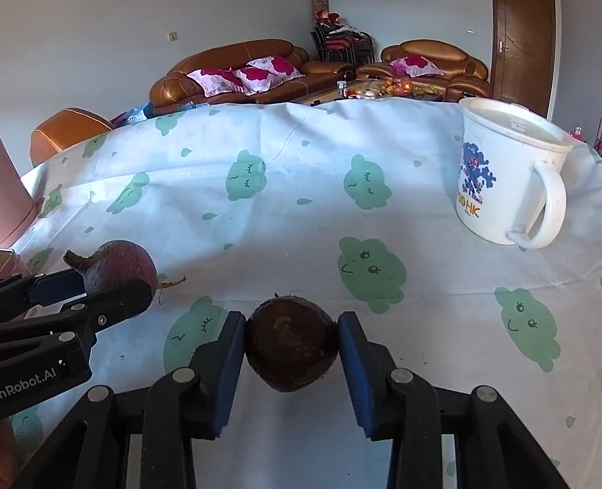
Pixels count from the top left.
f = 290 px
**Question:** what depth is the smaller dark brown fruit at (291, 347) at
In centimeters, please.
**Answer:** 10.9 cm

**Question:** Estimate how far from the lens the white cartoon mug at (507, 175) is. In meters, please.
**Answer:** 0.160 m

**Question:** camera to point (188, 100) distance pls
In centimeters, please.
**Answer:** 199.0 cm

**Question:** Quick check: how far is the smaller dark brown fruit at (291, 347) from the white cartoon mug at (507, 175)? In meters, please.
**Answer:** 0.178 m

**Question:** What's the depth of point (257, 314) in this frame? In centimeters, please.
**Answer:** 11.7 cm

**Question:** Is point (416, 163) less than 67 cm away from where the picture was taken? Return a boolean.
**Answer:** true

